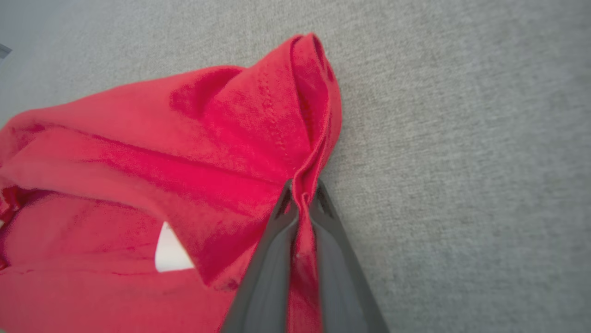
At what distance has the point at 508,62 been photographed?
0.270 ft

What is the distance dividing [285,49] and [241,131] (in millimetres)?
39

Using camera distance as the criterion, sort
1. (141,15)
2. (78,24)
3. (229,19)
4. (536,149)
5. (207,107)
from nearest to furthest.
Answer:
(536,149) < (207,107) < (229,19) < (141,15) < (78,24)

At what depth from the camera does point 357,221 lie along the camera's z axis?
0.09m

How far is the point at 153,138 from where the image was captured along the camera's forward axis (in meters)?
0.12

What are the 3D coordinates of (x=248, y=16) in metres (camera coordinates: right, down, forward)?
(-0.027, -0.087, 0.131)

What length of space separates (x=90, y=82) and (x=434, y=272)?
0.825 feet

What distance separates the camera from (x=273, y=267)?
0.06 meters

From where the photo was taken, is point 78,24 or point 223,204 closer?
point 223,204

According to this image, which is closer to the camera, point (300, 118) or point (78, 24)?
point (300, 118)

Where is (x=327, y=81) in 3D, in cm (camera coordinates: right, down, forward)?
(1.2, -3.2, 8.6)

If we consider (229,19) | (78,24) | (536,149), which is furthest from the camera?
(78,24)

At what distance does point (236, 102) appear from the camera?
9.9 centimetres

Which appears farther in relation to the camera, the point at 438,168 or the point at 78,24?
the point at 78,24

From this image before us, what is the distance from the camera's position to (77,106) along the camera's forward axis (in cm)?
14.1

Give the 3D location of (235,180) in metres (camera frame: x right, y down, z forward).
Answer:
(-0.027, 0.006, 0.105)

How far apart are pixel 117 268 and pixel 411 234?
0.469 feet

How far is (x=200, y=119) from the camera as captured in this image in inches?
4.50

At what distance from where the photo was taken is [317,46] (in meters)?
0.09

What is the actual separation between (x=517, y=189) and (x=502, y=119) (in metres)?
0.03

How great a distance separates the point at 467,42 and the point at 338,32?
0.178 feet

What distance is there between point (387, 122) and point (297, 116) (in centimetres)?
3.7

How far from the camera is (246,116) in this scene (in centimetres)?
9.9
